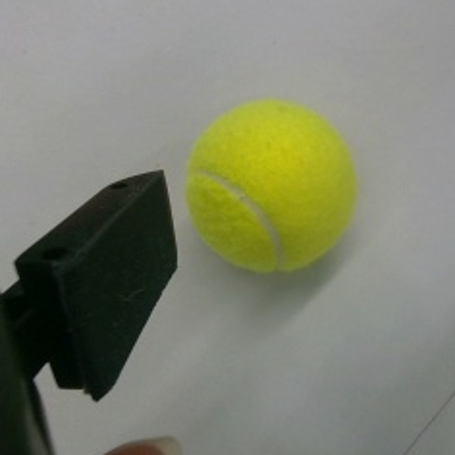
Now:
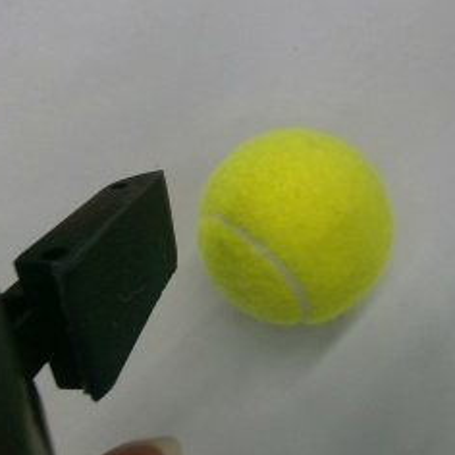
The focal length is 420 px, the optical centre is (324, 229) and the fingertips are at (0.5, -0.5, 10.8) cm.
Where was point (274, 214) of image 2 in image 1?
[249, 164]
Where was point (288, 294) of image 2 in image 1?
[262, 233]
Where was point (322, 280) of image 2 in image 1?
[293, 221]
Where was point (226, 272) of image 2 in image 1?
[209, 218]
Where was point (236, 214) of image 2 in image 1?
[217, 166]
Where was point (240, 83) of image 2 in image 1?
[225, 73]
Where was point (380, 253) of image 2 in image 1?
[345, 201]
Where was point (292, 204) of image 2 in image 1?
[264, 155]
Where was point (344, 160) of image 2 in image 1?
[309, 122]
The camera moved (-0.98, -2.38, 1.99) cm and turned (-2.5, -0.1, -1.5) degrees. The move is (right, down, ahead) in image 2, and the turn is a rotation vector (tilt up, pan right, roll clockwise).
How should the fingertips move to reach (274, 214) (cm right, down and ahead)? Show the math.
Match in image 1: (249, 164)
Lens distortion: small
Without the rotation = (249, 164) rotated by (2.5, 0.1, 1.5) degrees = (251, 143)
Shift in y = 143 - 214 = -71 px
Pixels from centre = 143 - 229 = -86 px
Depth = (focal length * move down - pixels from centre * move ahead) / shift = (420 * (-2.38) - (-86) * 1.99) / (-71) = (-999.6 - (-171.14)) / (-71) = -828.46 / (-71) = 11.7 cm
Right of the camera = (x - centre x) * depth / focal length = (274 - 324) * 11.7 / 420 = -1.4 cm
Down from the camera = (y - centre y) * depth / focal length = (214 - 229) * 11.7 / 420 = -0.4 cm
Offset = (right, down, depth) - fingertips = (-1.4, -0.4, 11.7) - (0.5, -0.5, 10.8) = (-1.9, 0.1, 0.9) cm
Would the fingertips close on that exact spot? maybe
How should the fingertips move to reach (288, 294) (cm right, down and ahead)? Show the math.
Match in image 1: (262, 233)
Lens distortion: small
Without the rotation = (262, 233) rotated by (2.5, 0.1, 1.5) degrees = (263, 213)
Shift in y = 213 - 294 = -81 px
Pixels from centre = 213 - 229 = -16 px
Depth = (focal length * move down - pixels from centre * move ahead) / shift = (420 * (-2.38) - (-16) * 1.99) / (-81) = (-999.6 - (-31.84)) / (-81) = -967.76 / (-81) = 11.9 cm
Right of the camera = (x - centre x) * depth / focal length = (288 - 324) * 11.9 / 420 = -1.0 cm
Down from the camera = (y - centre y) * depth / focal length = (294 - 229) * 11.9 / 420 = 1.8 cm
Offset = (right, down, depth) - fingertips = (-1.0, 1.8, 11.9) - (0.5, -0.5, 10.8) = (-1.5, 2.3, 1.1) cm
Would the fingertips close on that exact spot? no
